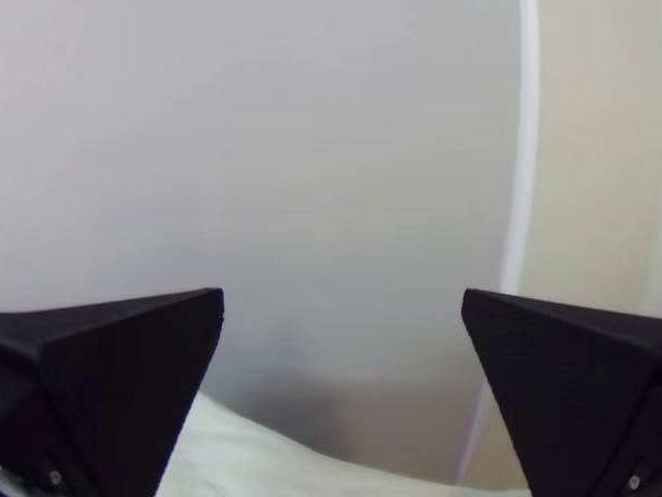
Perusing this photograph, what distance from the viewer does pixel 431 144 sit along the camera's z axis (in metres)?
0.366

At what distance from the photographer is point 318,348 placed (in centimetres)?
36.7

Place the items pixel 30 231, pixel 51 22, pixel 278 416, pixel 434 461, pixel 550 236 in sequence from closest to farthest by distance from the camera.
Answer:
pixel 51 22
pixel 30 231
pixel 278 416
pixel 550 236
pixel 434 461

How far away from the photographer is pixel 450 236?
413 millimetres

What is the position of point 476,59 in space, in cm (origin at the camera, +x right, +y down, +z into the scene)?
(16.2, -20.9, 36.3)

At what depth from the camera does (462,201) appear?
0.408m

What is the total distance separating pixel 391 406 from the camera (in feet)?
1.453

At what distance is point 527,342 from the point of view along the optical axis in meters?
0.073

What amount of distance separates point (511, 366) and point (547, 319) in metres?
0.020

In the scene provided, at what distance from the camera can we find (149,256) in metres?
0.270

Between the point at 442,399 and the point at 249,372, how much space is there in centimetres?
29.3

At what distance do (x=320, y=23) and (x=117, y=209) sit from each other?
22.1 centimetres

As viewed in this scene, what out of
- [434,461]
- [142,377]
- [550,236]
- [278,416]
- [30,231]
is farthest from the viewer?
[434,461]

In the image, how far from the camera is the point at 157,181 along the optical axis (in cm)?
25.8

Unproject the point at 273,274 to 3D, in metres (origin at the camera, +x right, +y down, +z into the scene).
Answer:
(-0.050, 0.023, 0.323)

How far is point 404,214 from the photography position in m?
0.373

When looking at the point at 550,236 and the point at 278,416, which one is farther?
the point at 550,236

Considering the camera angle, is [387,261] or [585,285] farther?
[585,285]

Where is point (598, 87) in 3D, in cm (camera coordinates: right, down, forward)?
(40.3, -23.0, 42.6)

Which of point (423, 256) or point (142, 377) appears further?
point (423, 256)

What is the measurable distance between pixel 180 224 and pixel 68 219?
91mm

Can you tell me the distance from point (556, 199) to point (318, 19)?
407mm

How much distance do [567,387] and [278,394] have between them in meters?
0.340
